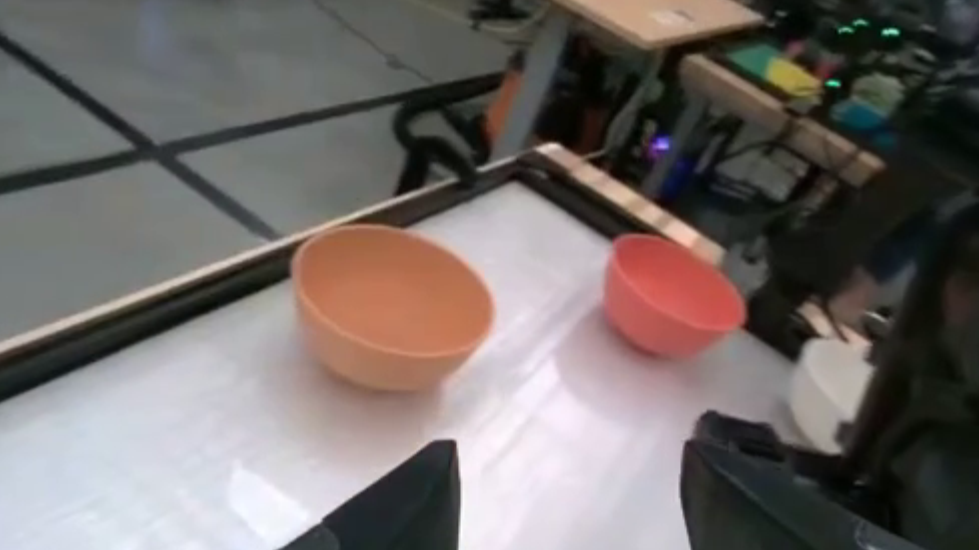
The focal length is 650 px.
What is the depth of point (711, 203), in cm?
298.5
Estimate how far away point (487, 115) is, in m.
3.009
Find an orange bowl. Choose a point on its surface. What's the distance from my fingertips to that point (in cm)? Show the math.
Where the fingertips would meet: pixel (570, 473), depth ≈ 11.0 cm
Orange bowl: pixel (393, 305), depth ≈ 54.6 cm
Forward = object depth - fingertip depth = 54.6 - 11.0 = 43.6 cm
Right of the fingertips ≈ -10.8 cm
Down from the fingertips ≈ -6.5 cm
Distance = sqrt(forward^2 + right^2 + down^2) = sqrt(43.6^2 + (-10.8)^2 + (-6.5)^2) = 45.4 cm
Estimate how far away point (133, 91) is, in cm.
233.3
